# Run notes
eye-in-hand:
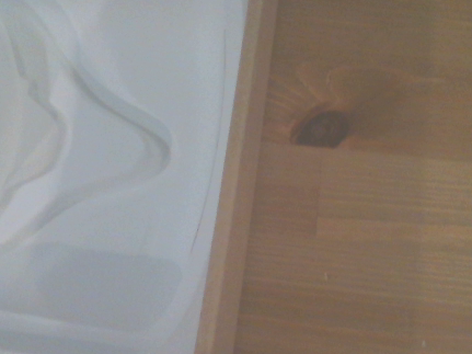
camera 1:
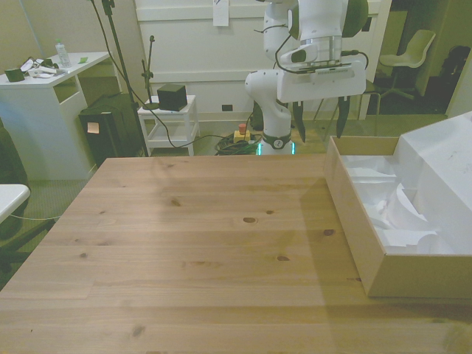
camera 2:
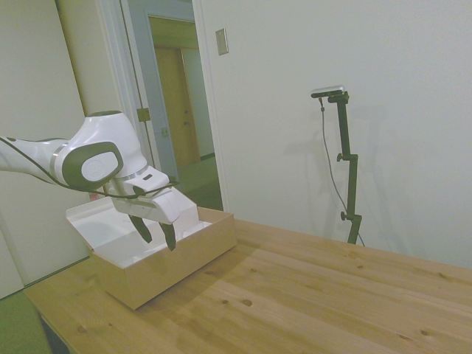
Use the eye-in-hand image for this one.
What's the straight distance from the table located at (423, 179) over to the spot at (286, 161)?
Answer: 2.7 inches
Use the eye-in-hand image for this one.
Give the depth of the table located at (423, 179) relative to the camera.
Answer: 13.2 inches
